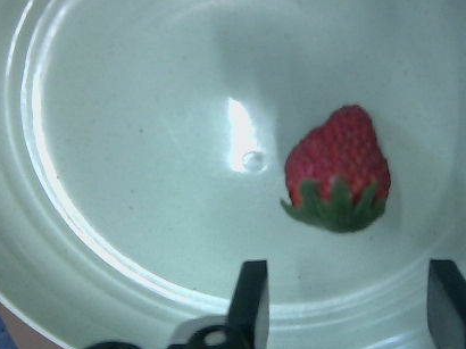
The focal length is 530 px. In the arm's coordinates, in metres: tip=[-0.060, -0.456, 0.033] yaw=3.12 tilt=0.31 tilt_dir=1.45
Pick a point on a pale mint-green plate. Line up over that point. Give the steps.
Pale mint-green plate: at (144, 43)
Spot straight below the gripper: (348, 230)
Error right in the image ~ -0.057 m
Error up in the image ~ 0.069 m
Image right, in the arm's axes = (cos(yaw), sin(yaw)) = (cos(3.12), sin(3.12)) = (-1.000, 0.022)
Image up, in the arm's axes = (-sin(yaw), cos(yaw)) = (-0.022, -1.000)
Move = error right * image right + error up * image up = -0.057 * (-1.000, 0.022) + 0.069 * (-0.022, -1.000) = (0.055, -0.070) m
New position = tip + move = (-0.060, -0.456) + (0.055, -0.070) = (-0.005, -0.526) m
Distance to move = sqrt(0.055**2 + (-0.070)**2) = 0.089 m
Lined up already (within 0.02 m)? 0.089 >= 0.02, so no
